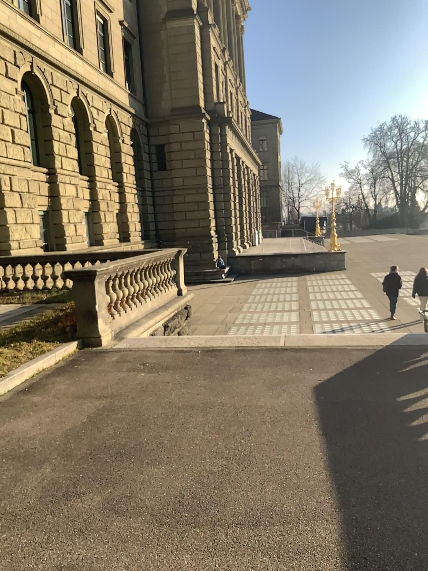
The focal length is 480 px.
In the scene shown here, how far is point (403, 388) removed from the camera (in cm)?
422

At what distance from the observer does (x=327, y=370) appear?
191 inches

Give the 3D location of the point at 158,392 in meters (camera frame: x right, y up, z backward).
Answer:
(-0.51, -1.06, -4.44)

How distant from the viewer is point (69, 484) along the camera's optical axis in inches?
115

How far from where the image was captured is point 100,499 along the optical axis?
8.98 feet

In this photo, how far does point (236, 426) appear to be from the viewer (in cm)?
365

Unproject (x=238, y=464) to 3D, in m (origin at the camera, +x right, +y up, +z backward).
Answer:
(0.16, -1.19, -3.07)

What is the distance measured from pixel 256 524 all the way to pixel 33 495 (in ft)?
4.39

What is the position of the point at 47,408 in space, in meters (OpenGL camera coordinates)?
(-1.45, -1.13, -4.16)

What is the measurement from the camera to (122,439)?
3504 mm

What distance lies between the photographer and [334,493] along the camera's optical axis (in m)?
2.69

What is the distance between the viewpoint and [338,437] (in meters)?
3.37

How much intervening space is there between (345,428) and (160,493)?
4.86 feet

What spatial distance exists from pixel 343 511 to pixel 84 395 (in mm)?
2696

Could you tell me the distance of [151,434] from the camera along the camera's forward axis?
3.56 metres
